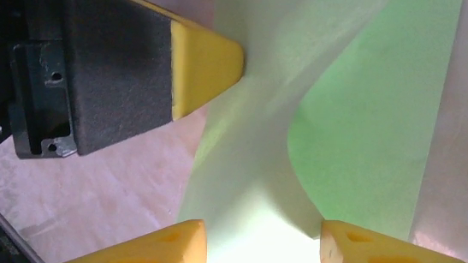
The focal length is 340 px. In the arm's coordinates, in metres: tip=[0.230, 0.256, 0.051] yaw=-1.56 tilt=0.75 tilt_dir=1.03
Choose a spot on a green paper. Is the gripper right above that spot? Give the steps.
Green paper: pixel (361, 132)
Going straight down, the gripper lands at: (333, 196)
Error right in the image ≈ 0.010 m
Error up in the image ≈ 0.025 m
Image right, in the arm's axes = (cos(yaw), sin(yaw)) = (cos(-1.56), sin(-1.56)) = (0.011, -1.000)
Image up, in the arm's axes = (-sin(yaw), cos(yaw)) = (1.000, 0.011)
Move = error right × image right + error up × image up = 0.010 × (0.011, -1.000) + 0.025 × (1.000, 0.011) = (0.025, -0.010) m
New position = tip + move = (0.230, 0.256) + (0.025, -0.010) = (0.255, 0.246) m
Distance to move = √(0.025² + (-0.010)²) = 0.027 m
Lined up (within 0.02 m)? 0.027 ≥ 0.02, so no
